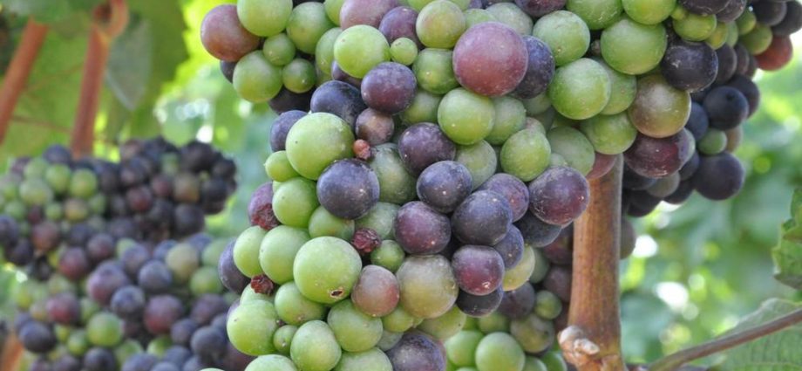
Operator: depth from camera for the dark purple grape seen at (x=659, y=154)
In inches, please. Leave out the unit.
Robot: 12.5
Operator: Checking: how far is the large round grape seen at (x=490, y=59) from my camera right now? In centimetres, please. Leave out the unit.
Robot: 28.3
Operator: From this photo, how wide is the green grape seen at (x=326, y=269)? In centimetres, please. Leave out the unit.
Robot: 1.3
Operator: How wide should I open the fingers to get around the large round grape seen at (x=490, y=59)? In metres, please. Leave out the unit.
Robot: 0.014
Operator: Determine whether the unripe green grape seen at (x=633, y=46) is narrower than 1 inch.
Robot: yes
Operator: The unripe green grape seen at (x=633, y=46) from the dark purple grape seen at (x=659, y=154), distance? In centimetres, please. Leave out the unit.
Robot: 2.9
